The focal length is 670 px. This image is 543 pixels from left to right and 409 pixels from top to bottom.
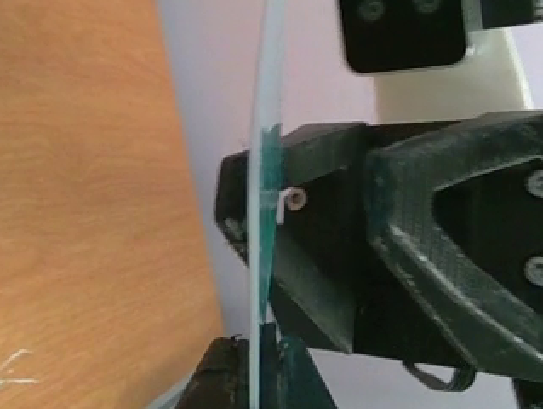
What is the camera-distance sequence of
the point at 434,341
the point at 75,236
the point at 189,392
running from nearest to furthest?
the point at 189,392, the point at 434,341, the point at 75,236

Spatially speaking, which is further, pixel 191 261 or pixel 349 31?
pixel 191 261

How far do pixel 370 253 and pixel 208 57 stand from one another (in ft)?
2.16

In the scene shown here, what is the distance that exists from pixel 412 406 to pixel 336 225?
65.8 cm

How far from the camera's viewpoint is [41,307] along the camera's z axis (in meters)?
0.48

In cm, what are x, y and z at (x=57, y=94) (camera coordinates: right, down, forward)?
(-18.0, -9.2, 54.7)

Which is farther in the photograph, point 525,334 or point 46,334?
point 46,334

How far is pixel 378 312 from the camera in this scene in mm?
192

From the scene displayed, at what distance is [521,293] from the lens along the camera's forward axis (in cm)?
16.0

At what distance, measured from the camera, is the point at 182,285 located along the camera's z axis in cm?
71.2

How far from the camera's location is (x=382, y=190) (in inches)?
4.65

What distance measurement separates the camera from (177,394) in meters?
0.65

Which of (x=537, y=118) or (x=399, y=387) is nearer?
(x=537, y=118)

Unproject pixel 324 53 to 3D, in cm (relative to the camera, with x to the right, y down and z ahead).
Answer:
(6.3, -18.0, 78.2)

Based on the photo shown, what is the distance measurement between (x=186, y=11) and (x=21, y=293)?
1.571ft

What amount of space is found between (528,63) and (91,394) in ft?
1.77

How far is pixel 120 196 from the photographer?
0.62m

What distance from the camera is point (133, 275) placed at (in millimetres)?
615

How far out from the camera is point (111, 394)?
54.4 cm

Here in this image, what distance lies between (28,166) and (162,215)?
0.731ft

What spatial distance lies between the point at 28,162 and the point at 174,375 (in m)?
0.27

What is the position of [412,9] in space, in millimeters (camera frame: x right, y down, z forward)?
(43, -60, 201)

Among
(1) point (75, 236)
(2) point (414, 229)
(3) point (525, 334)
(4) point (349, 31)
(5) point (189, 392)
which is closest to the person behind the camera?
(5) point (189, 392)
